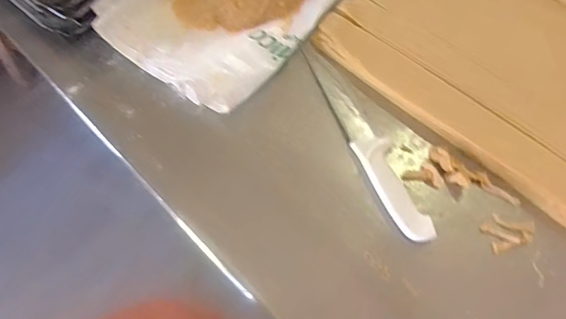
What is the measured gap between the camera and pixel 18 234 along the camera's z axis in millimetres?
1604

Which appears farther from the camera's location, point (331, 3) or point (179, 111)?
point (331, 3)

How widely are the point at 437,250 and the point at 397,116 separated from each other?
0.179 m

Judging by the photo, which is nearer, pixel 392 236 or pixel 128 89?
pixel 392 236

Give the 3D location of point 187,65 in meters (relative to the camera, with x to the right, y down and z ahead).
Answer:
(-0.125, -0.123, 0.573)

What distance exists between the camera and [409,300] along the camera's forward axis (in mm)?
476

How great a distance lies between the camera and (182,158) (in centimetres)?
54.2

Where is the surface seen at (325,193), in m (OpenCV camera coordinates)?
(0.051, 0.040, 0.521)

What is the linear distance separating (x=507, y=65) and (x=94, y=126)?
1.886 ft

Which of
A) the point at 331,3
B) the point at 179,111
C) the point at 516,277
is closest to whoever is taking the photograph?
the point at 516,277

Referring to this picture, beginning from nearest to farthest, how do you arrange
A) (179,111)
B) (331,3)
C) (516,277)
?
(516,277), (179,111), (331,3)

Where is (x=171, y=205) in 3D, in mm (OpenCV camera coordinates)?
(-133, 54, 522)

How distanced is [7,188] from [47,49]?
1.217 meters

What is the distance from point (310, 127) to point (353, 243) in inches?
6.09

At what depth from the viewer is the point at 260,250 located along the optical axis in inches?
20.00

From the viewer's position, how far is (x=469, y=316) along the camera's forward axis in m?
0.469

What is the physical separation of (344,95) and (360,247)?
0.202m

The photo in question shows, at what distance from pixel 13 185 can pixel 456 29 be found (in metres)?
1.601

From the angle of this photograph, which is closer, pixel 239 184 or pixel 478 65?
pixel 239 184

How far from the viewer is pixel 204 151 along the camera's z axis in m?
0.544

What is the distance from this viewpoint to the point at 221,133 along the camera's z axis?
552mm

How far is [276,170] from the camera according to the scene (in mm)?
536

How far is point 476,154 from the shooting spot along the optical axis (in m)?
0.538
